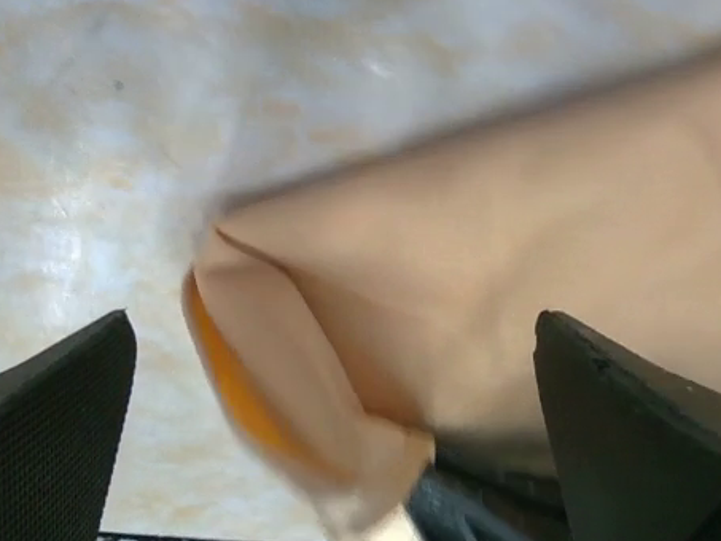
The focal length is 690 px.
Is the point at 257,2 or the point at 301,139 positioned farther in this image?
the point at 301,139

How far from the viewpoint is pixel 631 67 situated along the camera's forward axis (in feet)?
0.55

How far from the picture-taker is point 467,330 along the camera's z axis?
0.787 feet

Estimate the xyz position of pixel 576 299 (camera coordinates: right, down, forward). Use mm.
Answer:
(72, 10, 235)

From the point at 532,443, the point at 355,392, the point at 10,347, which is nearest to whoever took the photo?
the point at 10,347

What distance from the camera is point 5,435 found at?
0.09 meters

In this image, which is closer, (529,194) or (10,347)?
(529,194)

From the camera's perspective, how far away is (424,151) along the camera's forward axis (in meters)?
0.18

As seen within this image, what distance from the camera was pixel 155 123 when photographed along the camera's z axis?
162 mm

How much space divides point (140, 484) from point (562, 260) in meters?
0.20

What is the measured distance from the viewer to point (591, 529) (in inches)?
4.67

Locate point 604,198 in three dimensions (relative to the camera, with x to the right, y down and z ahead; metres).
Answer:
(0.070, -0.021, 0.199)

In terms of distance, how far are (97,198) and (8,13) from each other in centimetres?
5.2

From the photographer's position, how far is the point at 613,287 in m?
0.23

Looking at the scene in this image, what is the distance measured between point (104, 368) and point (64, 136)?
0.216ft

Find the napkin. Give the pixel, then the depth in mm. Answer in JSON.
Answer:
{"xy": [540, 242], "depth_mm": 210}

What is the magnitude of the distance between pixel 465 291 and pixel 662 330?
82 mm

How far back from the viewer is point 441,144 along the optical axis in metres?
0.18
